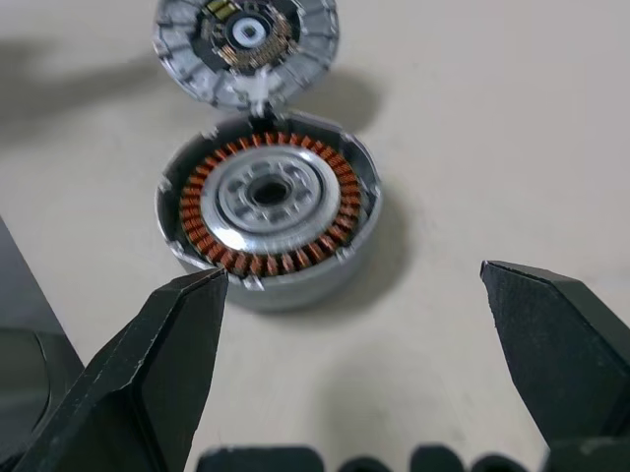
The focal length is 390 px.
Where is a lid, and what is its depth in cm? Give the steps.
Position in the image: (241, 54)
Endpoints: (159, 57), (334, 57)
Apparent size = 334 - 159 = 175 px
Real size ≈ 8.4 cm
Distance = focal length × real size / apparent size = 390 × 8.4 / 175 = 18.7 cm
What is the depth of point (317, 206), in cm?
15.9
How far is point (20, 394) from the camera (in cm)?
27.3
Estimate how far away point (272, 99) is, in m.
0.183
